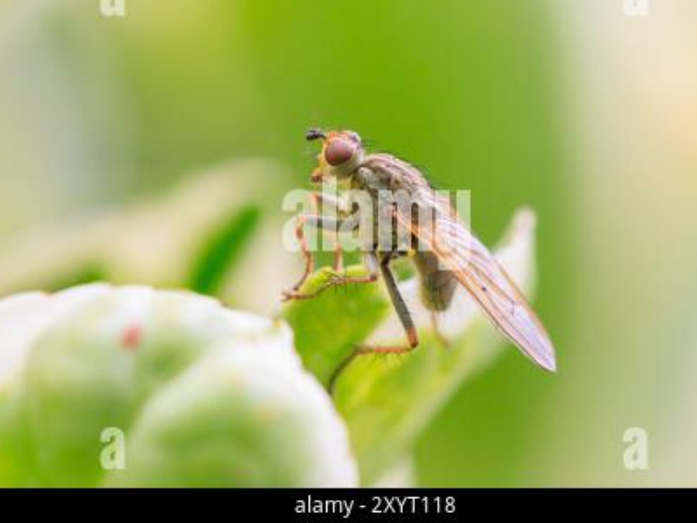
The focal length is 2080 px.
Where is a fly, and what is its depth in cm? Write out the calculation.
Position in the image: (424, 248)
Edge pixels: (305, 136), (553, 366)
Size in pixels = √((553 − 305)² + (366 − 136)²) = 338 px
True size ≈ 1.1 cm
Depth = focal length × true size / size in pixels = 2080 × 1.1 / 338 = 6.8 cm
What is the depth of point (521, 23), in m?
0.063
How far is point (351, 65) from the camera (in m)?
0.060
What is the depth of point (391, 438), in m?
0.053
